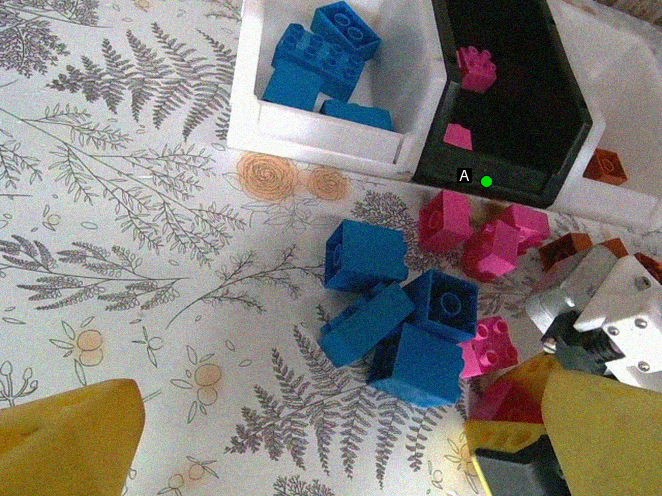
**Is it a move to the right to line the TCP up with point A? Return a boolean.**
true

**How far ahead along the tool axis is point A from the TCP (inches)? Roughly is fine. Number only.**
8

